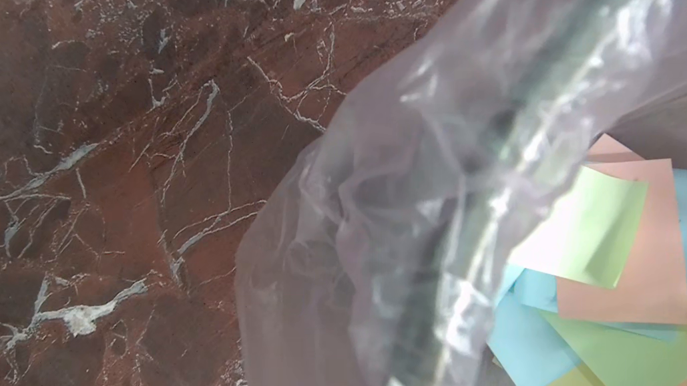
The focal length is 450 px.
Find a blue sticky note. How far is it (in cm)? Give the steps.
Pixel: (534, 354)
Opposite edges: (498, 361), (549, 325)
Size in the image = √((549 − 498)² + (361 − 325)²) = 62 px
Real size ≈ 3.2 cm
Distance = focal length × real size / size in the image = 450 × 3.2 / 62 = 23.2 cm
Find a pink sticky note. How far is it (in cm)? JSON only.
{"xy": [650, 295], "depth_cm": 20.6}
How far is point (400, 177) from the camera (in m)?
0.065
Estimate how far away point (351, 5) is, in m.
0.334
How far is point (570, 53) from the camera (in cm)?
6.1
